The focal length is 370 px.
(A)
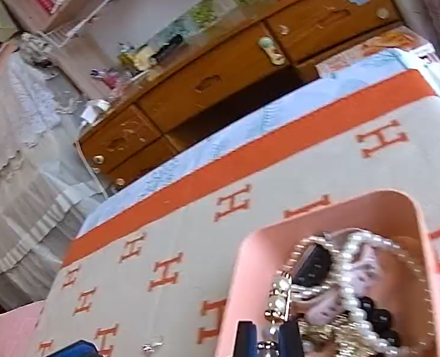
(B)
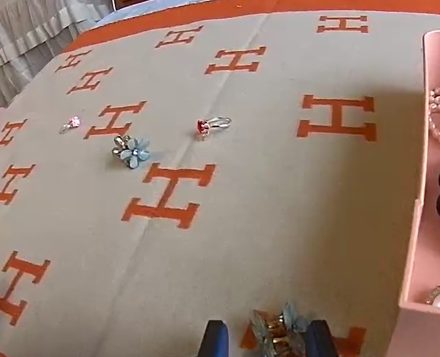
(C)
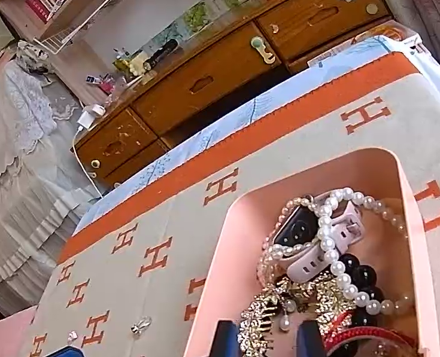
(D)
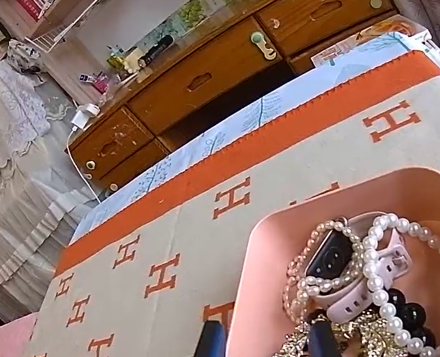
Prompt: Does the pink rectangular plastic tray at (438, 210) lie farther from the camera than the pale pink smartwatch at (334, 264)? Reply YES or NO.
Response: NO

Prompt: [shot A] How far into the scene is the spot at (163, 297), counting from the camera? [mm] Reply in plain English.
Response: I'd estimate 362 mm.

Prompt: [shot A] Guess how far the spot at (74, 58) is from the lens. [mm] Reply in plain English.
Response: Roughly 1471 mm.

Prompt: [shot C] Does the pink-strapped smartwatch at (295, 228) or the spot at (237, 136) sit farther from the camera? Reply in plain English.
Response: I think the spot at (237, 136).

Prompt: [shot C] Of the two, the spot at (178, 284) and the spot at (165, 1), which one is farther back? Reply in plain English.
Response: The spot at (165, 1) is further.

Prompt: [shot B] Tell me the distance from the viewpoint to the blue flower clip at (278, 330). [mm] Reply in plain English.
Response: I'd estimate 128 mm.

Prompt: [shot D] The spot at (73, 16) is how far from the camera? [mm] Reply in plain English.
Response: About 1458 mm.

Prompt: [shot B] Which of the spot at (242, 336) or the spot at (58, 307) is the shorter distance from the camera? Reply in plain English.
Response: The spot at (242, 336) is closer.

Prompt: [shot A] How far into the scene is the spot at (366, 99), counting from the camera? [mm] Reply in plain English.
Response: Somewhere near 398 mm.

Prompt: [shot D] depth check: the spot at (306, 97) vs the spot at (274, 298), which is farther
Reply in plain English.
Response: Farther: the spot at (306, 97)

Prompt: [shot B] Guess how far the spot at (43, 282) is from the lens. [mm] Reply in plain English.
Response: The camera is 188 mm from the spot at (43, 282).

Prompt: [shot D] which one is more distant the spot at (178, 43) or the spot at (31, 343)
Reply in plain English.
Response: The spot at (178, 43) is deeper.

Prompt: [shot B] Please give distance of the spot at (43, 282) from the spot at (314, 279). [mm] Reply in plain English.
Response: My estimate is 150 mm.

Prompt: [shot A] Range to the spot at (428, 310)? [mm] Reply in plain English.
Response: It's about 174 mm away.

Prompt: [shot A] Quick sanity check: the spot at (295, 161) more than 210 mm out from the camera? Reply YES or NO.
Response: YES

